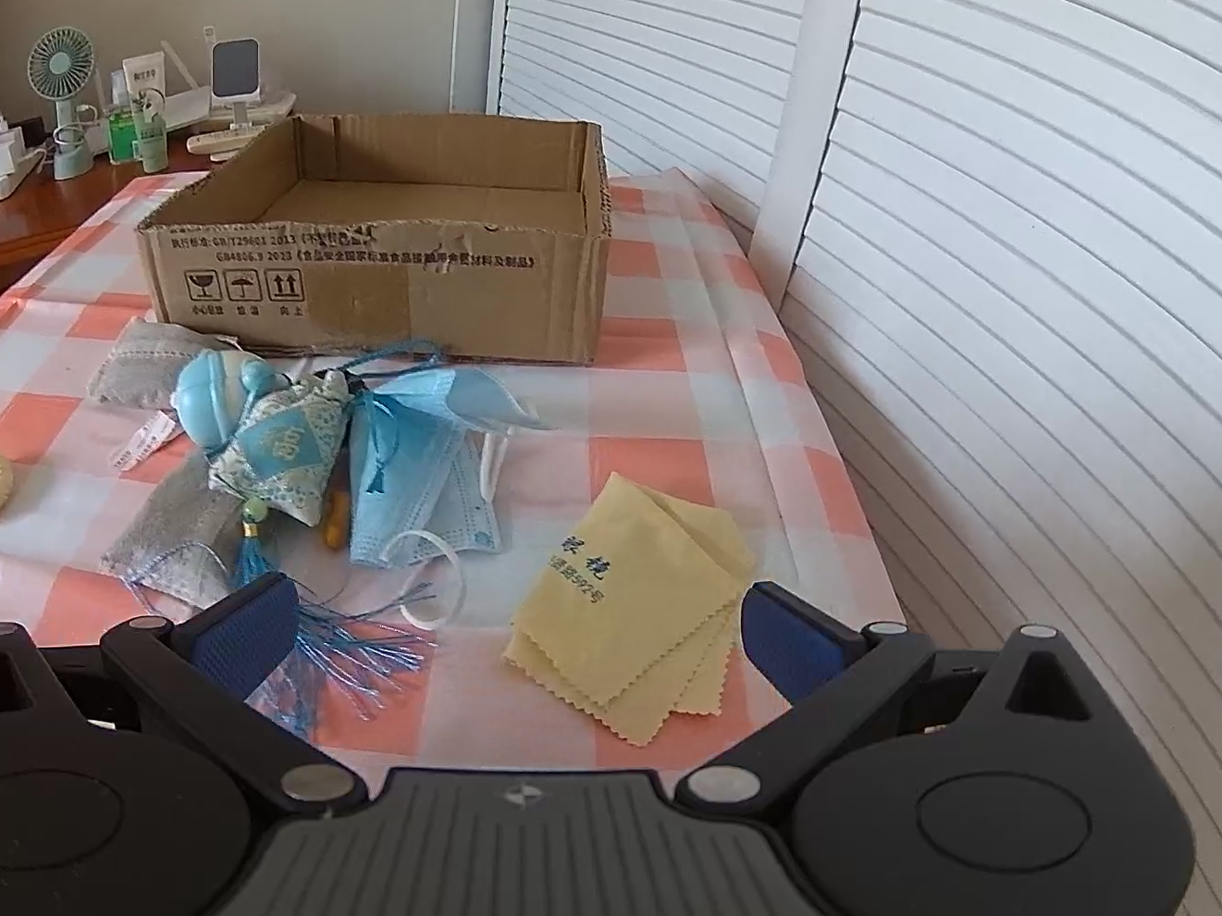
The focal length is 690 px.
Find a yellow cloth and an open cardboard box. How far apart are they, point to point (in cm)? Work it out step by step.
Yellow cloth: pixel (629, 604), depth ~ 24.1 cm
Open cardboard box: pixel (379, 290), depth ~ 34.0 cm
Gap across the image ~ 17.2 cm
Depth gap = 34.0 - 24.1 = 9.9 cm
Straight-line distance = sqrt(gap across the image**2 + depth gap**2) = sqrt(17.2**2 + 9.9**2) = 19.8 cm
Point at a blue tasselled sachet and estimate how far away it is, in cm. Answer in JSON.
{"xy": [282, 456], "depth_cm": 26.0}
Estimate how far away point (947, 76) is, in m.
0.310
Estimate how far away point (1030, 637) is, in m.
0.075
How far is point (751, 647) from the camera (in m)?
0.128
